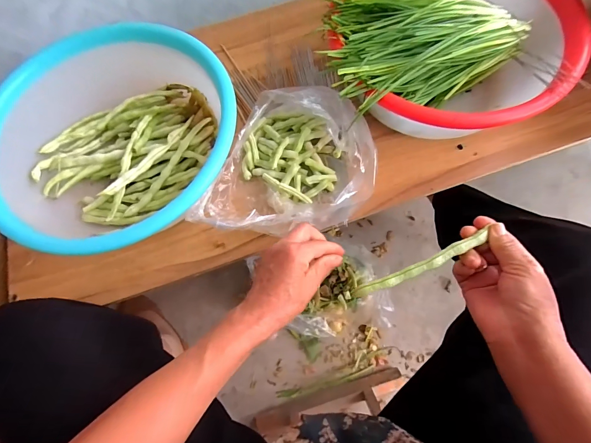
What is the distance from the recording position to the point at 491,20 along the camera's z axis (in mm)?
469

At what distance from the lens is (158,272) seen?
462 mm

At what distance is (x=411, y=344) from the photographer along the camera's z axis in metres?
0.715

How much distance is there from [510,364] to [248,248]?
0.352 meters

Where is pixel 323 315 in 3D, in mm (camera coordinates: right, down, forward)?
(60, 206, 677)

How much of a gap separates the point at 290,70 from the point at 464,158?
35.1 cm

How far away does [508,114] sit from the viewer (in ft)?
1.357

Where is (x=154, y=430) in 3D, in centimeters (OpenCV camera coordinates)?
(-11.1, 16.4, 24.4)

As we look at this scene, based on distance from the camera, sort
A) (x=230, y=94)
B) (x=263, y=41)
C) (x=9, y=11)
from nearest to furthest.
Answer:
(x=230, y=94), (x=263, y=41), (x=9, y=11)

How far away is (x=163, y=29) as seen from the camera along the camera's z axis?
472 millimetres

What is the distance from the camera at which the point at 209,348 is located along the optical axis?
0.934ft

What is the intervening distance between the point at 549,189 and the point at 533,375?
2.429 feet

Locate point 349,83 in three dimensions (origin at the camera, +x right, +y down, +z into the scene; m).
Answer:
(0.073, -0.185, 0.418)

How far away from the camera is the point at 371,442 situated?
1.068ft

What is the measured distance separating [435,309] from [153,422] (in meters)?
0.647

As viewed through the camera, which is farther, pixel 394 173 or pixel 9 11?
pixel 9 11

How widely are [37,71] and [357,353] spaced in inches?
30.74

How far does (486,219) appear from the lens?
334 mm

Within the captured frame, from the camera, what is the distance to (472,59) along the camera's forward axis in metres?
0.476

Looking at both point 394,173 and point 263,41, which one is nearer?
point 394,173

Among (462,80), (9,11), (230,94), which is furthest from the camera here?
(9,11)

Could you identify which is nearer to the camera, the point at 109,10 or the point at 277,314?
the point at 277,314

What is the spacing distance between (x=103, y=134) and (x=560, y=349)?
2.206 ft
